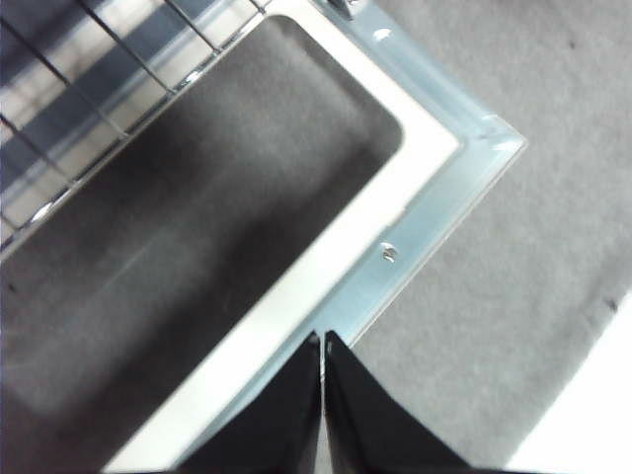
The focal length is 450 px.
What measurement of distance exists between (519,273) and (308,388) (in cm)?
21.6

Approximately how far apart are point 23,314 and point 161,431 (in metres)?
0.10

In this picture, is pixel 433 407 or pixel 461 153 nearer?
pixel 461 153

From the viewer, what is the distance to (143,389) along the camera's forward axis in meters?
0.23

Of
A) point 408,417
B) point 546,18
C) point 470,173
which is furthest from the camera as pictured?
point 546,18

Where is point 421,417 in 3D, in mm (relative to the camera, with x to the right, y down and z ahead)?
(54, 100, 250)

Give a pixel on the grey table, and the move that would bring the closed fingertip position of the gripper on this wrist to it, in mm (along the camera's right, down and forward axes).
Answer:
[513, 297], offset (112, 9, 133)

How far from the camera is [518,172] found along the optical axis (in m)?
0.27

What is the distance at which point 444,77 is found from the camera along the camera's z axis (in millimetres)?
228

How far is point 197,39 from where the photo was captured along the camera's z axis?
0.23 m

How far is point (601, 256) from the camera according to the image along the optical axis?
0.28 m

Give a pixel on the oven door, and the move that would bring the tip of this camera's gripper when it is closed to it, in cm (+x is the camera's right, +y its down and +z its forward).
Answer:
[434,189], offset (5.4, -5.0, 8.5)

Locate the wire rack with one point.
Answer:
(90, 99)

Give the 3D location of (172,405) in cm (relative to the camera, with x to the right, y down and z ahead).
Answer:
(-6.4, 7.1, 19.1)

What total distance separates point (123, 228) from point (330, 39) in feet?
0.47

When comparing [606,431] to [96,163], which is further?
[606,431]

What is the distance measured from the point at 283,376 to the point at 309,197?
166mm

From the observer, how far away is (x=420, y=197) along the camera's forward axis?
0.22 metres

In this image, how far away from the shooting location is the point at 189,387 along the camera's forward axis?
0.19m

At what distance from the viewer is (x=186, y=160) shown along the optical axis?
0.24 metres
